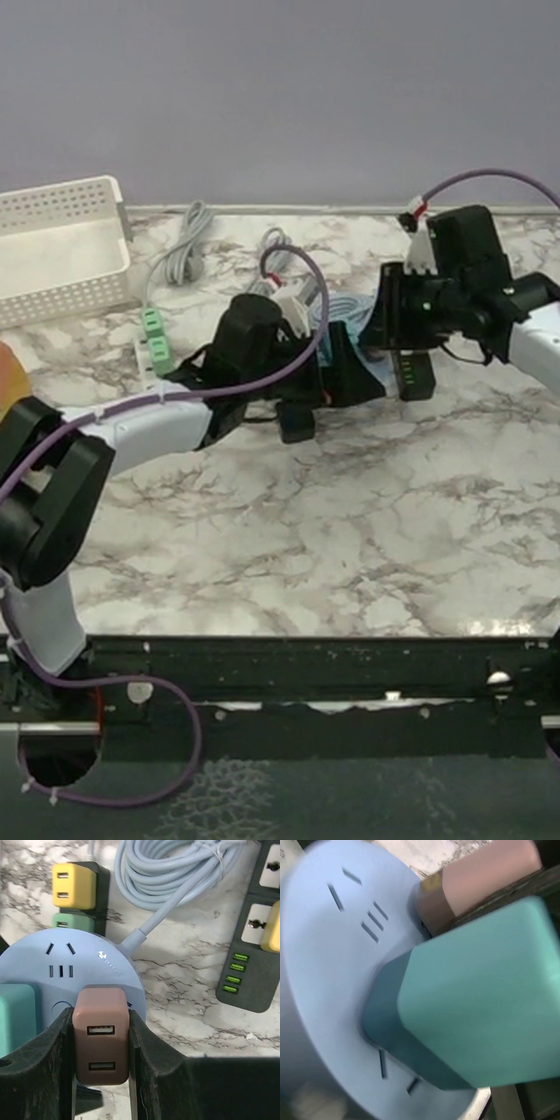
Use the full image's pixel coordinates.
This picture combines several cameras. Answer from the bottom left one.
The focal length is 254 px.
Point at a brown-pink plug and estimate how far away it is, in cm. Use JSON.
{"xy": [100, 1044], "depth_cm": 11.4}
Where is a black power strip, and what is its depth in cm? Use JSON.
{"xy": [245, 976], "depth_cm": 23.4}
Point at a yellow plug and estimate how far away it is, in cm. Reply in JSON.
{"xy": [73, 884], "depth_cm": 23.7}
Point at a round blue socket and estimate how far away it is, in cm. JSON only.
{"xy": [65, 965], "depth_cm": 15.7}
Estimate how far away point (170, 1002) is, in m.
0.29
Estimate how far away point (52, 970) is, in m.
0.16
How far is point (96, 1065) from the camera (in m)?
0.12
